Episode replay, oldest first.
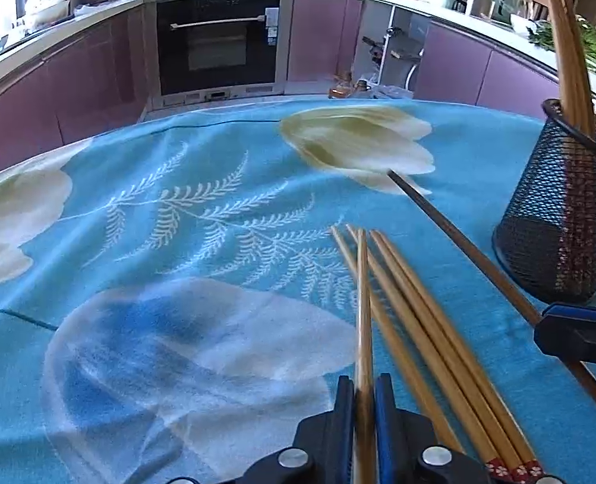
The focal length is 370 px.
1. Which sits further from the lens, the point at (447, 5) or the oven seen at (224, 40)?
the oven seen at (224, 40)
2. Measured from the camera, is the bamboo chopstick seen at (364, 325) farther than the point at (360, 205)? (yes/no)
no
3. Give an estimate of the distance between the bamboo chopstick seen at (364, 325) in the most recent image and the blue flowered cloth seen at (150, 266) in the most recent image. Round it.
11 centimetres
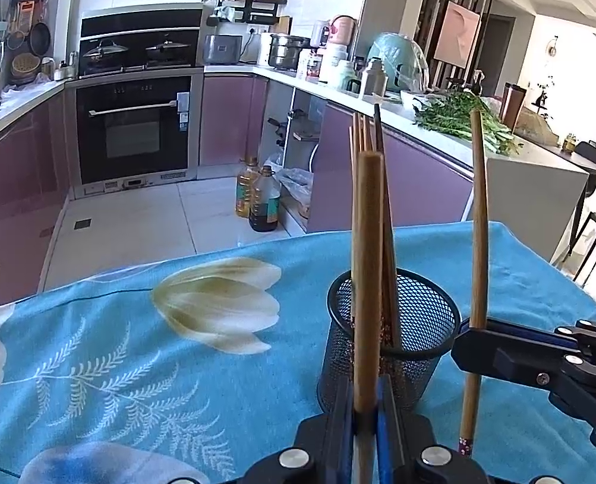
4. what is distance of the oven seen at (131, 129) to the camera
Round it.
210 centimetres
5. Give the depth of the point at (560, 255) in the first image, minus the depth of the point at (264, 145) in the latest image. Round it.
-202 centimetres
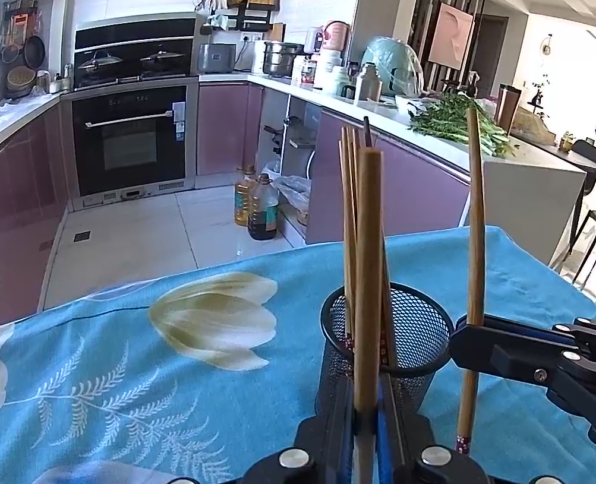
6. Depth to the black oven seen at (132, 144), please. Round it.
213 centimetres
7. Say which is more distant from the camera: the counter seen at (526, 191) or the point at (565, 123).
the point at (565, 123)
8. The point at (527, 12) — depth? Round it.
332 centimetres
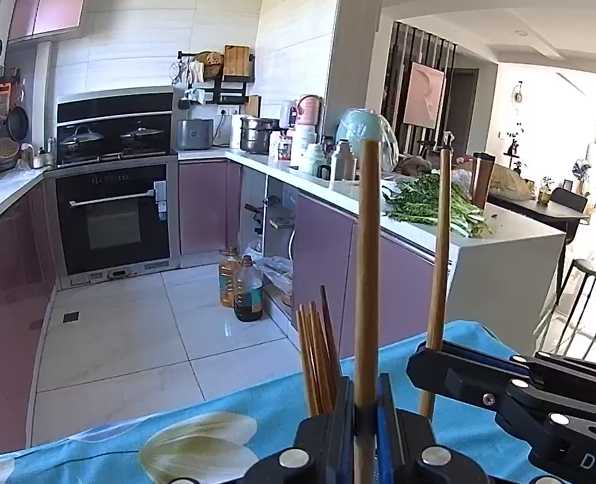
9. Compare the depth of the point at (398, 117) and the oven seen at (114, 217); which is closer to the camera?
the oven seen at (114, 217)
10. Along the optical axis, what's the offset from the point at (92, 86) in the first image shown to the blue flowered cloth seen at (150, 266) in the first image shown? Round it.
-100 centimetres
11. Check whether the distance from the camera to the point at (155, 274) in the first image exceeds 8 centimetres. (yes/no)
yes
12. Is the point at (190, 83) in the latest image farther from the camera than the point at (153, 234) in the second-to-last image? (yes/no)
yes
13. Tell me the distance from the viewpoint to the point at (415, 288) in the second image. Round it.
25 centimetres
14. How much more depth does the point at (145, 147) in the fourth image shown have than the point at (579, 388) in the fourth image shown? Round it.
212 centimetres
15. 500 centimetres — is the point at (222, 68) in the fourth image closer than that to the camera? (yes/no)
yes
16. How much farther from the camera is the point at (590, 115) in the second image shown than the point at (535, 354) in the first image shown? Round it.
378 centimetres
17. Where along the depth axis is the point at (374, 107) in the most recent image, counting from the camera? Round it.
336 centimetres
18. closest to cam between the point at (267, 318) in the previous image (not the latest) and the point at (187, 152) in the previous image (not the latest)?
the point at (267, 318) in the previous image (not the latest)
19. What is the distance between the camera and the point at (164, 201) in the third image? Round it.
231 centimetres
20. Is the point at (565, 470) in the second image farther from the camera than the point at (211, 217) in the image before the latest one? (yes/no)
no
